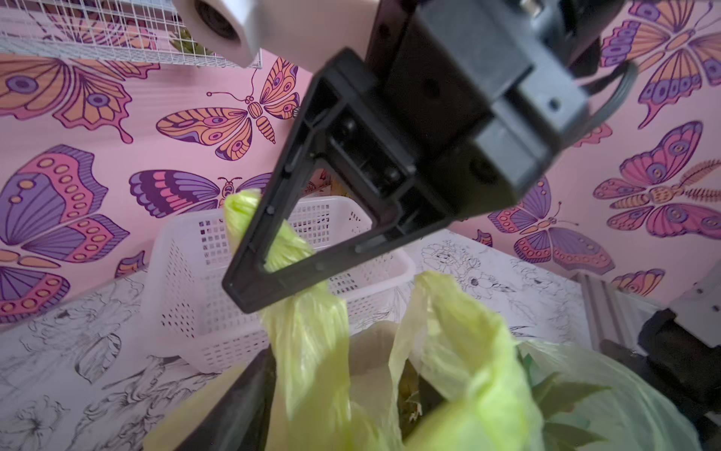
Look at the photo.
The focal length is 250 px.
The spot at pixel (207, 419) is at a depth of 64 mm.
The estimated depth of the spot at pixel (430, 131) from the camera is 77 mm.
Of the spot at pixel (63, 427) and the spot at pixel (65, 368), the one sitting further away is the spot at pixel (65, 368).
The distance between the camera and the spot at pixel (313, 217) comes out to 540 mm.
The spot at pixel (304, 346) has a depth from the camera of 83 mm.
